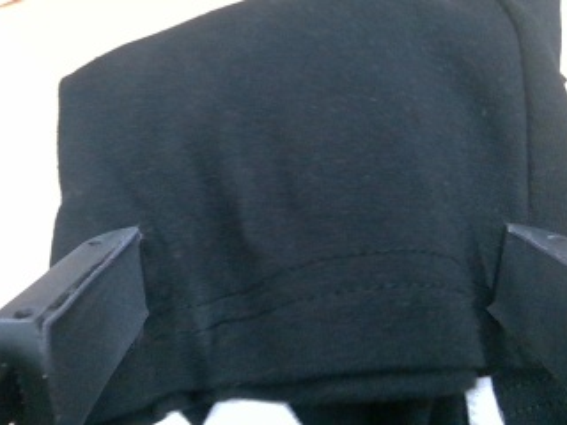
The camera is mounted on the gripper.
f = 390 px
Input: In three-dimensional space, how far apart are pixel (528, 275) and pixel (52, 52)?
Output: 6.4in
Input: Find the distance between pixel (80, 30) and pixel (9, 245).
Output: 3.2in
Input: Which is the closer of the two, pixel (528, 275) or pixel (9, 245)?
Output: pixel (528, 275)
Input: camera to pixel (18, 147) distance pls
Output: 4.9in
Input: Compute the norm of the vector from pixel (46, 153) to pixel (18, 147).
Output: 0.4in
